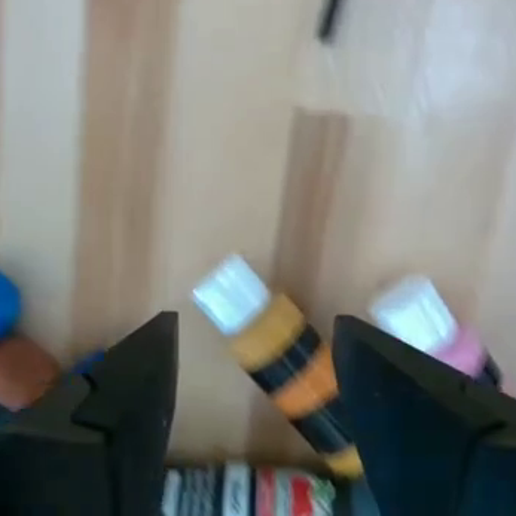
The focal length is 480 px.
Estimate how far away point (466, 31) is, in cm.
18.1
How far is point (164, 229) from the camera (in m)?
0.21
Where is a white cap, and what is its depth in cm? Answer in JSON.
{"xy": [232, 295], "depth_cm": 19.3}
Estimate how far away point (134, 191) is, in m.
0.21
